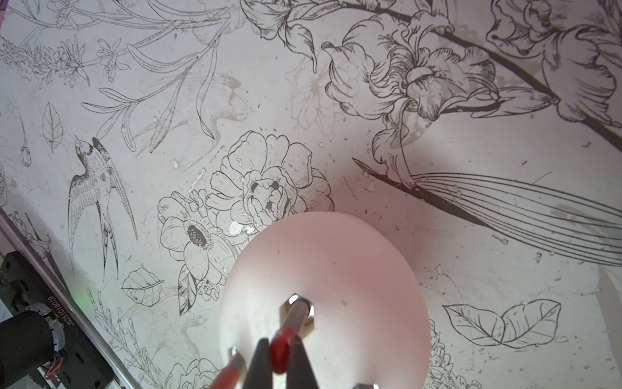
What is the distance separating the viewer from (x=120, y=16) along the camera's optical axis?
24.0 cm

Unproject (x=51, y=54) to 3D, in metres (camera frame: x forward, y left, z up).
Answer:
(0.263, 0.271, 0.137)

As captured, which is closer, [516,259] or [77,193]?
[516,259]

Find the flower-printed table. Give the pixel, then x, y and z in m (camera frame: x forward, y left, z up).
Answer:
[188,79], at (0.234, 0.108, 0.094)

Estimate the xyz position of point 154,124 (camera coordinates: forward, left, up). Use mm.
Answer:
(247, 146, 61)

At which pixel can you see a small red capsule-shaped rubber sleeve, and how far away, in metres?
[278,341], 0.094 metres

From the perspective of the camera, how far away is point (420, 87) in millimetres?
200

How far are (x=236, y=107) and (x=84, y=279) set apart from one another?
0.862 feet

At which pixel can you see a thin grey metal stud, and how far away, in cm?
(297,316), 11.3 cm

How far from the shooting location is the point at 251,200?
236 mm

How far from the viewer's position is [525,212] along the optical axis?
198 millimetres

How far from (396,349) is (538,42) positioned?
185 mm

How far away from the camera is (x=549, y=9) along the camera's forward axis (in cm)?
18.2

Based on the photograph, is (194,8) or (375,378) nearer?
(375,378)

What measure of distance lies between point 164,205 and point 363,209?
18.3cm

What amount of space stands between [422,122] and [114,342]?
37.3 cm

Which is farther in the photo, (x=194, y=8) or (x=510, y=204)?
(x=194, y=8)

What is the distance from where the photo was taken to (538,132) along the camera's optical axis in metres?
0.191

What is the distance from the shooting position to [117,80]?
250 millimetres

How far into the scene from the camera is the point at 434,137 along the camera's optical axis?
0.202m
